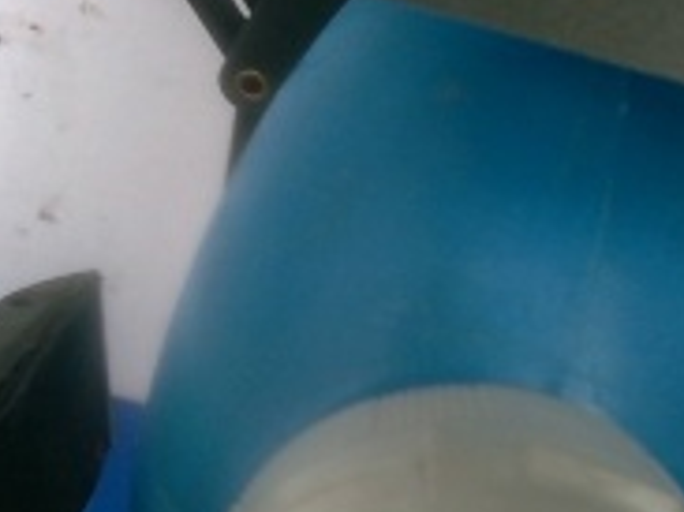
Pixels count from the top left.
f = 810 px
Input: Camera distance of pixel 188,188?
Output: 35.0 centimetres
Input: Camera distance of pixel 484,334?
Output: 6.8 centimetres
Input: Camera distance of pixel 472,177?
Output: 7.0 centimetres
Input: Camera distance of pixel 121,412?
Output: 36.0 centimetres
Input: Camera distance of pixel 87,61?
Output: 33.5 centimetres
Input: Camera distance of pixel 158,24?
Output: 33.2 centimetres
